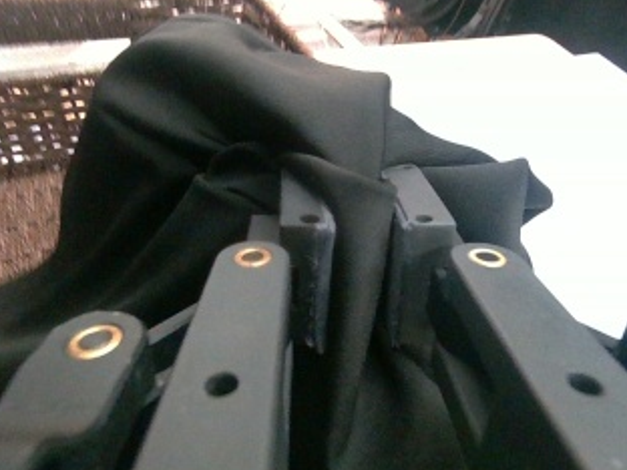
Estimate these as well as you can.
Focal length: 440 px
Q1. How far away does the surface at (589,57) sit from the point where this was shot?
A1. 26.1 in

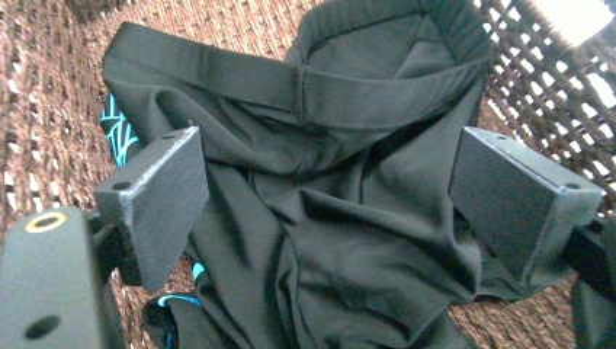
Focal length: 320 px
Q2. How far away does the surface at (16,112) sit from the point where this was shot?
A2. 5.5 in

